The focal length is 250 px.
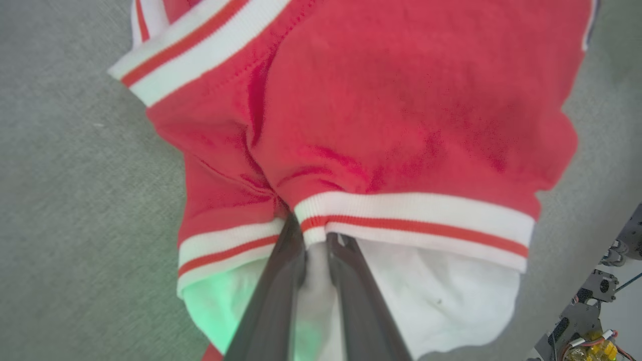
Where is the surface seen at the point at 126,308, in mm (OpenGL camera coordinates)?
(-86, -60, -104)

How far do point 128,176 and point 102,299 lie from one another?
55mm

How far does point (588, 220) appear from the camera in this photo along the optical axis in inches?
5.84

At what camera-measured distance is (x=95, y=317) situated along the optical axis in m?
0.102

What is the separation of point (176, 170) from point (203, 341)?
8.2cm

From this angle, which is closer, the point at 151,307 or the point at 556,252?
the point at 151,307

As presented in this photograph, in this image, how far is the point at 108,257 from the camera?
0.103 meters

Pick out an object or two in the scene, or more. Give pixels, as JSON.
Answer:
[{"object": "garment", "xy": [402, 100]}]

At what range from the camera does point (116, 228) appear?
0.104 meters

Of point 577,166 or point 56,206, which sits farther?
point 577,166

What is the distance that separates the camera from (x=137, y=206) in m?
0.105

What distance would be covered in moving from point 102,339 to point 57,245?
4.6cm

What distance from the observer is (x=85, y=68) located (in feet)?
0.350

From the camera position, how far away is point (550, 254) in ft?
0.484

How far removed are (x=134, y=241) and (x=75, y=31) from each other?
0.103m

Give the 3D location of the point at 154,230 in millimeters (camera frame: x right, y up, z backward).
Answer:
(-73, -25, -106)

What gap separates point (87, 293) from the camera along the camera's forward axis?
102 millimetres
